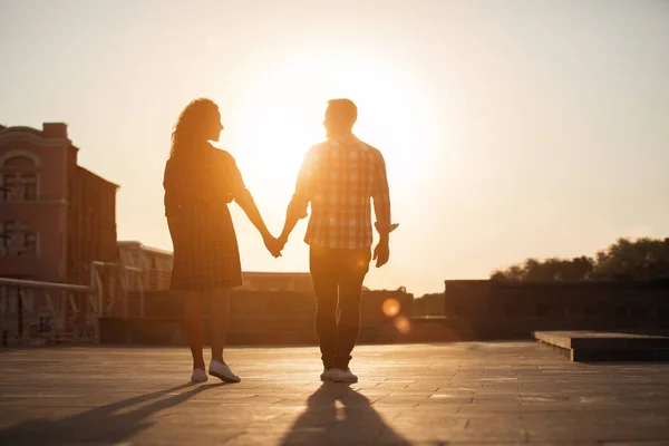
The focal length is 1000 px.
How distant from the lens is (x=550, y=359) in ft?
31.8

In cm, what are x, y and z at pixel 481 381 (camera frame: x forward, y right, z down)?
(606, 89, 96)

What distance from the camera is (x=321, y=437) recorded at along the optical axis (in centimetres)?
334

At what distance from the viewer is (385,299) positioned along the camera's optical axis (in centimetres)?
6044

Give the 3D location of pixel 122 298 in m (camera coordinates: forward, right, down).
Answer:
(55.12, -11.71, 4.15)

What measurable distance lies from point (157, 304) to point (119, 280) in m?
3.28

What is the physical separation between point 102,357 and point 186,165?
4.70 metres

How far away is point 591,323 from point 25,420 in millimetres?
49693

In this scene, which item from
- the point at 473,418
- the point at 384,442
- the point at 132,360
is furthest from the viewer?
the point at 132,360

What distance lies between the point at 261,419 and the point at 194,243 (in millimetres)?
2814

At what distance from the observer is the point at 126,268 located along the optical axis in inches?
2344

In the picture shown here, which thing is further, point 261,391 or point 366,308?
point 366,308

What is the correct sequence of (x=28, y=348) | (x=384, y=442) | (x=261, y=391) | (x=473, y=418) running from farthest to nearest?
(x=28, y=348) → (x=261, y=391) → (x=473, y=418) → (x=384, y=442)

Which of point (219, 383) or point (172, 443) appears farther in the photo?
point (219, 383)

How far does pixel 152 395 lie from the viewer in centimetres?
512

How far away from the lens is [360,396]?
499 cm

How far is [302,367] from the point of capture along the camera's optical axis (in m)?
8.45

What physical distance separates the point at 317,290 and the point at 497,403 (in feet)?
7.56

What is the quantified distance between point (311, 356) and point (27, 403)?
743 cm

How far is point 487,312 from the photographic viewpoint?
5822 centimetres

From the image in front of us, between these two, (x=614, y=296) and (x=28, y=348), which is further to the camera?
(x=614, y=296)

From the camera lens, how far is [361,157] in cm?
675

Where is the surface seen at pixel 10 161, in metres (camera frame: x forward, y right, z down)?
(52.72, -17.08, -3.26)
